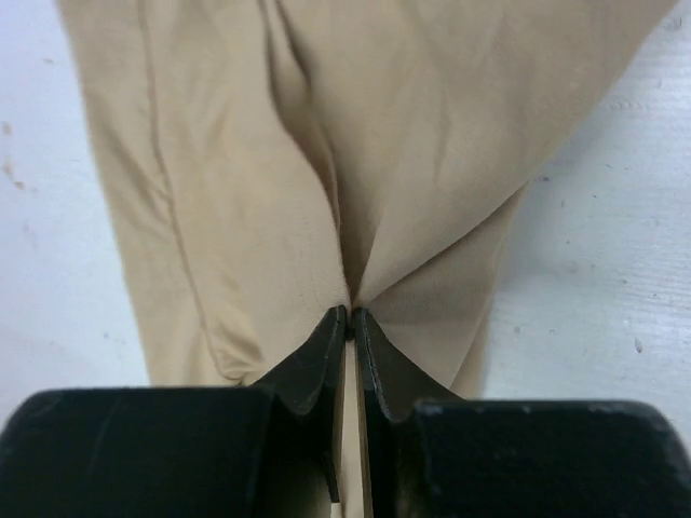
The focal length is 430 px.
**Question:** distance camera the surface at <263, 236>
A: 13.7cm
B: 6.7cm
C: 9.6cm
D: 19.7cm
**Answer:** D

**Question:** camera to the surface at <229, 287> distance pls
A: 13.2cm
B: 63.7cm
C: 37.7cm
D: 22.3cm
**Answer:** D

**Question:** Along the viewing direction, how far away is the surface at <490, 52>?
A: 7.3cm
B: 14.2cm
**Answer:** B

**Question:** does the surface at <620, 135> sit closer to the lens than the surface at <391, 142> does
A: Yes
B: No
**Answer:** A

